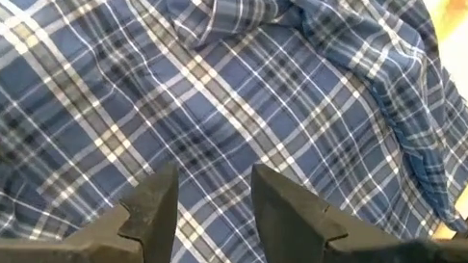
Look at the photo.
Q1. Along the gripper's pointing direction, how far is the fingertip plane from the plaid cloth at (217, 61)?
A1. 182mm or so.

